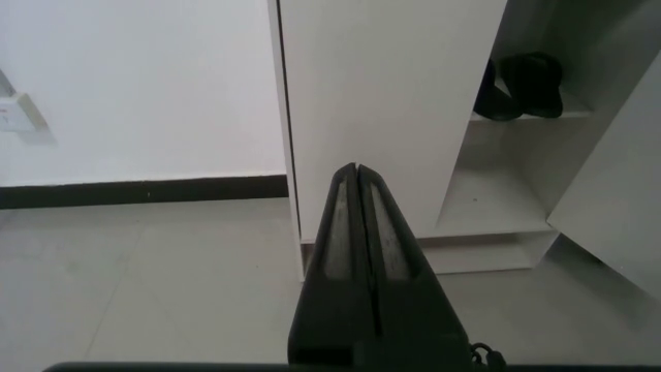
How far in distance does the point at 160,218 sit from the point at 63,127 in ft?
0.869

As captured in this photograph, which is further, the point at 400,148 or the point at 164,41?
the point at 164,41

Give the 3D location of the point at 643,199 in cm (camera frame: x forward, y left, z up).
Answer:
(47.0, -43.7, -1.5)

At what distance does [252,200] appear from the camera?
2.732ft

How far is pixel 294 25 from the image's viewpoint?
0.334 m

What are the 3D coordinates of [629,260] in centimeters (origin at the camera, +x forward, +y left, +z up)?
(51.4, -45.6, -11.0)

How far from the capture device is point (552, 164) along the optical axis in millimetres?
612

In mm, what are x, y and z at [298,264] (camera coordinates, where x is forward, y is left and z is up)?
(622, 56, -137)

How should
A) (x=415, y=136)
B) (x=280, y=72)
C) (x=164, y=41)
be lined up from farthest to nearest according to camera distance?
1. (x=164, y=41)
2. (x=415, y=136)
3. (x=280, y=72)

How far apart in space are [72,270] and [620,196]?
3.260 ft

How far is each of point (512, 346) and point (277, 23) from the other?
63.8 cm

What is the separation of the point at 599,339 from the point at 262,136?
74.8cm

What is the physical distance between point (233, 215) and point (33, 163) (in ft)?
1.453

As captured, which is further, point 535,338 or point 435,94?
point 535,338

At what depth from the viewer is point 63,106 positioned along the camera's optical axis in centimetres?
65.8

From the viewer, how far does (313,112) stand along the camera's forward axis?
402mm

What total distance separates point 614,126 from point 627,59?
91 mm

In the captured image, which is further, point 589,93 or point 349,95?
point 589,93

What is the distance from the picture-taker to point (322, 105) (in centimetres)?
39.8

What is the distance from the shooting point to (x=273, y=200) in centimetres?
83.2

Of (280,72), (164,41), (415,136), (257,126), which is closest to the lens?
(280,72)

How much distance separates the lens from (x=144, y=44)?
59.3 cm

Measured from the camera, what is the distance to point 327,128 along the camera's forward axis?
0.421 m
